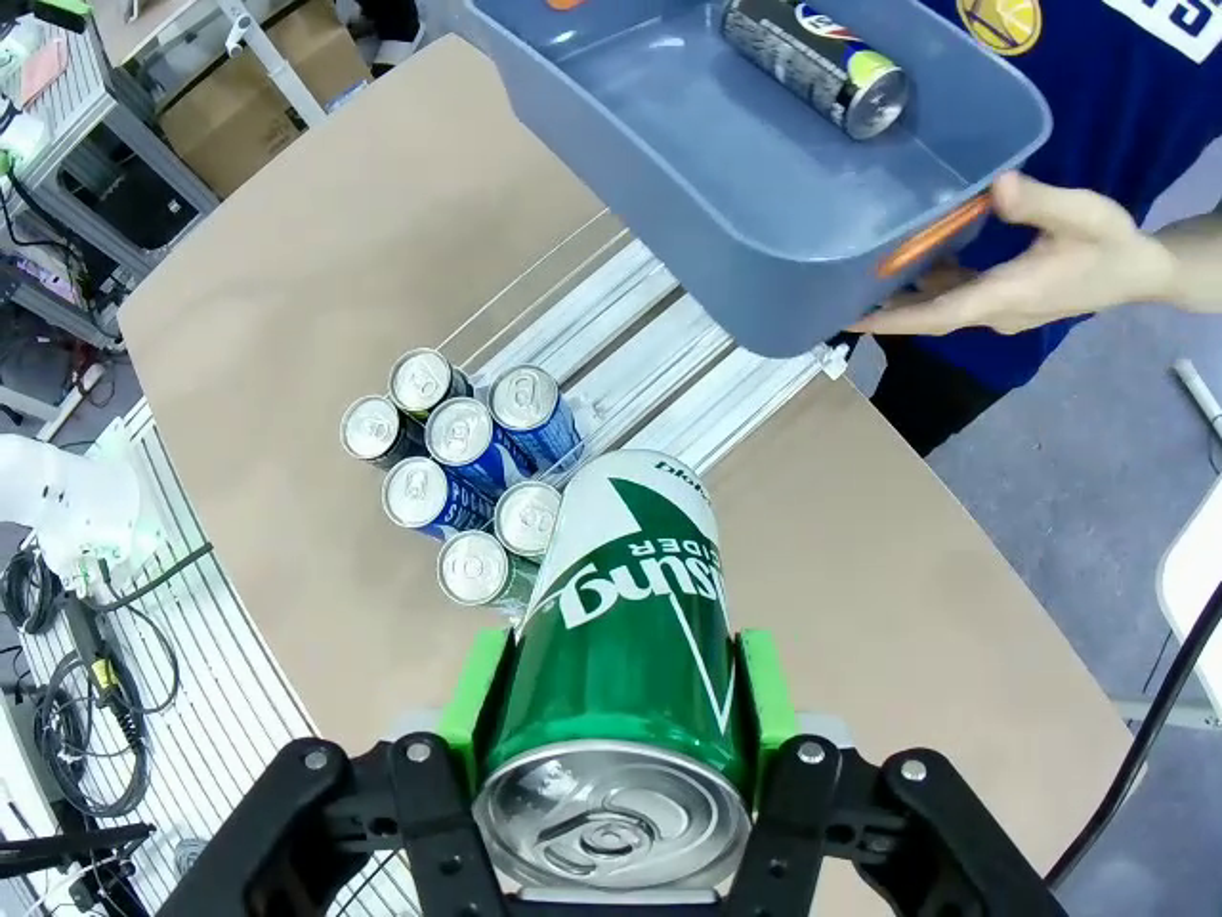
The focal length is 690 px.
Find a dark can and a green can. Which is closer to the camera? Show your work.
Dark can: pixel (379, 434), depth ≈ 51.4 cm
Green can: pixel (613, 763), depth ≈ 9.5 cm
Comparison: 9.5 < 51.4
Closer to the camera: green can
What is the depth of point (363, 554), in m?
0.628
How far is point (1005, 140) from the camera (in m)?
0.296
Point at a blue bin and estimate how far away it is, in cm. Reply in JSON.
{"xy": [787, 224], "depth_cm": 35.7}
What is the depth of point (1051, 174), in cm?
39.3
